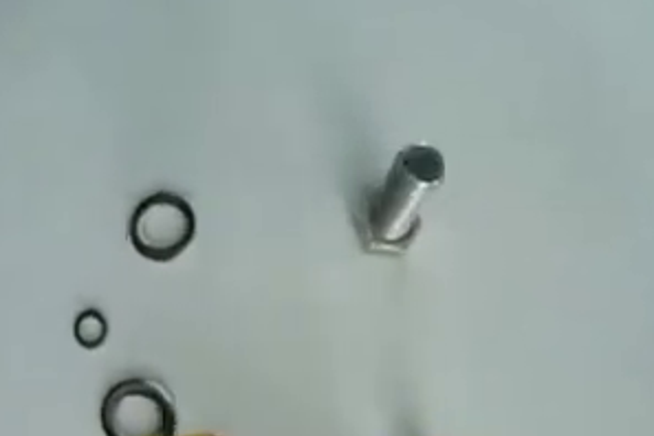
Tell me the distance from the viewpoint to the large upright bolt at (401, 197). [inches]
6.8

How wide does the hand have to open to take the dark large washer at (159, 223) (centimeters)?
3.4

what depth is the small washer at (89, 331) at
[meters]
0.201

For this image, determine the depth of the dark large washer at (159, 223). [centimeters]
21.9

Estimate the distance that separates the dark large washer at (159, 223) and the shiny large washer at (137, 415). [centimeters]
9.0

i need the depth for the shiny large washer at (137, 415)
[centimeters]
19.0

